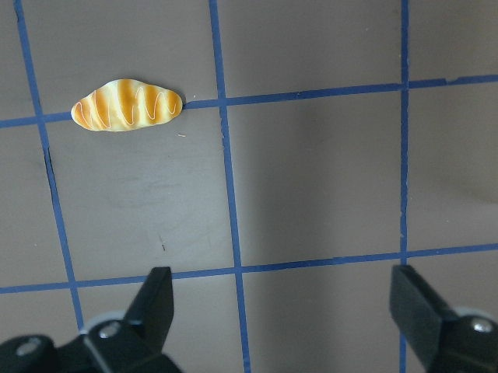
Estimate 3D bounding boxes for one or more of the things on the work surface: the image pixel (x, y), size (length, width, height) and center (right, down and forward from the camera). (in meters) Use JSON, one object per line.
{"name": "toy bread loaf", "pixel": [120, 105], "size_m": [0.129, 0.058, 0.037], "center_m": [-0.148, -0.100, 0.450]}

